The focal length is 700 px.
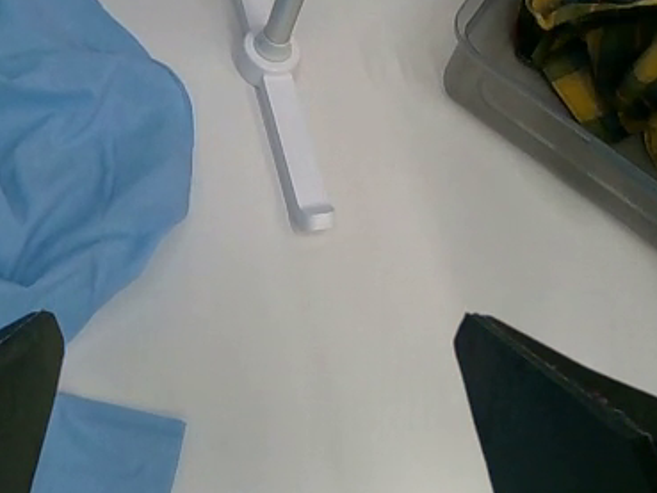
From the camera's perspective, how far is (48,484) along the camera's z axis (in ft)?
1.464

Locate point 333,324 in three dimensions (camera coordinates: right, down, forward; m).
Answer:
(0.003, 0.064, 0.573)

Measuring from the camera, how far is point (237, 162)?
610mm

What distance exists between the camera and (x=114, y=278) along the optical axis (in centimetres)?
48.7

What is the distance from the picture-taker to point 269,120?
62.7 centimetres

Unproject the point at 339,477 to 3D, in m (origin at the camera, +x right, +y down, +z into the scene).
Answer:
(0.007, 0.172, 0.520)

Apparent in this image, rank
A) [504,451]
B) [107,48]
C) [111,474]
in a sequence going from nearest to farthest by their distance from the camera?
[504,451] < [111,474] < [107,48]

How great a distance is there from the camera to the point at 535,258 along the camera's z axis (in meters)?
0.673

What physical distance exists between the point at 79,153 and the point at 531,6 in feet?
1.611

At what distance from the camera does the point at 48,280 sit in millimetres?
459

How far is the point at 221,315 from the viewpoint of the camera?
1.782 feet

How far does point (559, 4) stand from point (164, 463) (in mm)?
583

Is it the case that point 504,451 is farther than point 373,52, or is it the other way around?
point 373,52

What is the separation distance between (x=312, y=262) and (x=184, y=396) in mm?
158

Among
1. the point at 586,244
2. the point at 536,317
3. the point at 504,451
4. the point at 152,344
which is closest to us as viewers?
the point at 504,451

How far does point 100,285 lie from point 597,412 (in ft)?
1.421

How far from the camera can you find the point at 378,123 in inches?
26.91

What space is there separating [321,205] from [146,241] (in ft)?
0.515

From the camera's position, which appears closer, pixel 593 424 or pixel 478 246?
pixel 593 424

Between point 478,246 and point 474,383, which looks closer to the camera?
point 474,383

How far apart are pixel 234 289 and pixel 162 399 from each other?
106 mm

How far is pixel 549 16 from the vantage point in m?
0.715

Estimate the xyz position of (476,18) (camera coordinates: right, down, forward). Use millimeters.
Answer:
(141, -219, 676)
